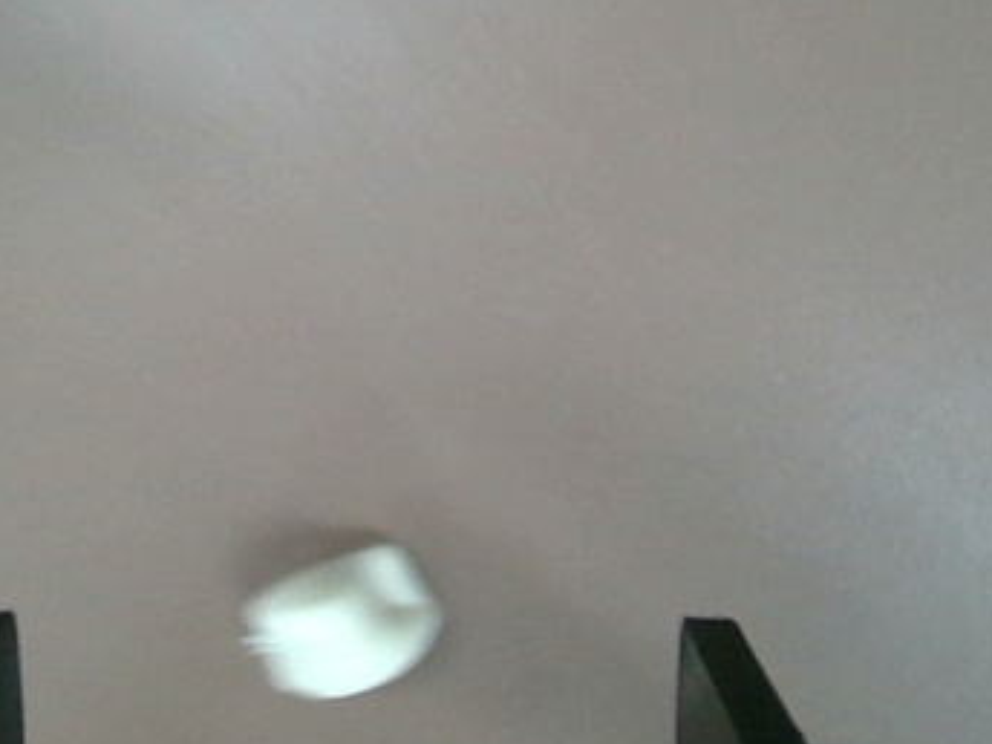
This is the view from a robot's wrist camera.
Query: Is the fingertip distance to the bun located at column 344, row 624 shorter than 50 centimetres?
Result: Yes
